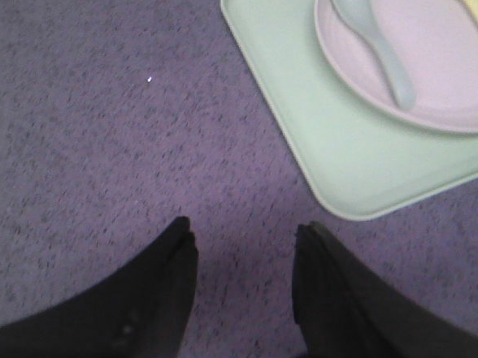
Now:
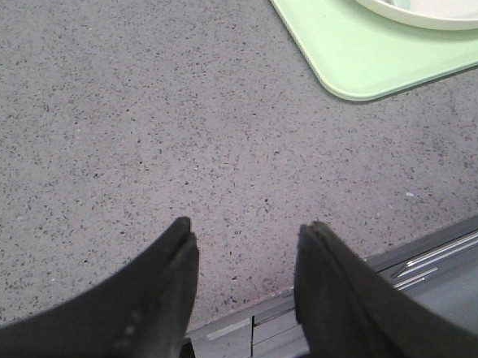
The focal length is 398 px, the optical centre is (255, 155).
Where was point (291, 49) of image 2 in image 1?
[283, 147]
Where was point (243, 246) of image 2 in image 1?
out of view
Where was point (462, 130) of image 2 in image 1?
[469, 253]
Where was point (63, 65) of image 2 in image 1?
[33, 174]
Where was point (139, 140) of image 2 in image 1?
hidden
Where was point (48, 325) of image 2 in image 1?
on the gripper
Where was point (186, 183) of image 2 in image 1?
hidden
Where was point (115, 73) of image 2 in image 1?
[90, 183]
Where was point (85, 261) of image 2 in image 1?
out of view
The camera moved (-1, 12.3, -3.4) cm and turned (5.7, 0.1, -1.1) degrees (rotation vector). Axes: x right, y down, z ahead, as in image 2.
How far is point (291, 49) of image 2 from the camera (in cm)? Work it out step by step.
Match in image 1: (283, 147)
Lens distortion: small
Corrected for the turn = (283, 147) rotated by (-5.7, -0.1, 1.1) degrees = (282, 187)
Shift in y = 187 − 49 = 138 px
Pixels from centre = 187 − 155 = 32 px
Depth = (focal length × move down − pixels from centre × move ahead) / shift = (398 × 12.3 − 32 × (-3.4)) / 138 = (4895.4 − (-108.8)) / 138 = 5004.2 / 138 = 36.3 cm
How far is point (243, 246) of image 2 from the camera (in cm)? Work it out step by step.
Match in image 1: out of view, so can't triangulate
Estimated depth ≈ 27.0 cm
